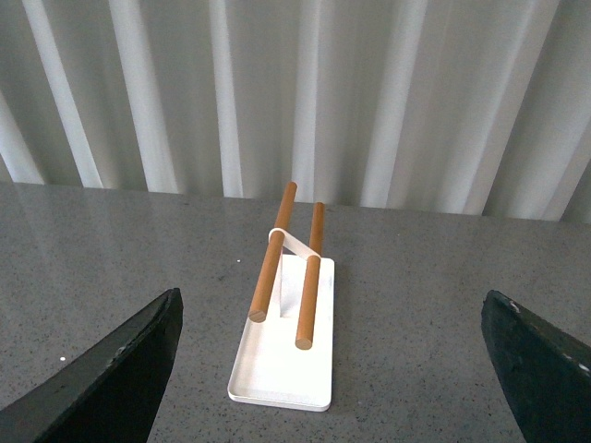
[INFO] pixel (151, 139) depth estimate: 0.678 m
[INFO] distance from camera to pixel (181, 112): 0.670 m
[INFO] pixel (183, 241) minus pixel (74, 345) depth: 0.189 m
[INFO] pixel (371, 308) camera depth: 0.488 m
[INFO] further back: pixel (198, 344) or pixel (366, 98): Pixel (366, 98)
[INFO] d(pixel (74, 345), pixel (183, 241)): 0.230 m
